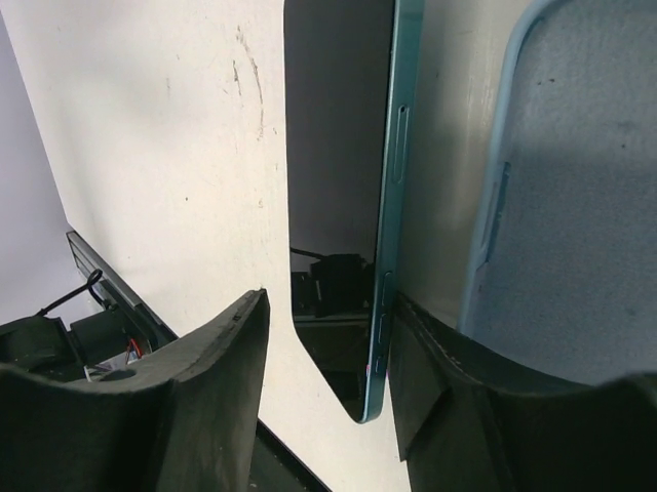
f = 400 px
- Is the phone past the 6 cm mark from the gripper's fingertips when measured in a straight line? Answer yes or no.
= Yes.
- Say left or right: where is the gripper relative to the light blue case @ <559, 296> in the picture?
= left
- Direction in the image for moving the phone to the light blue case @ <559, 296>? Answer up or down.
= down
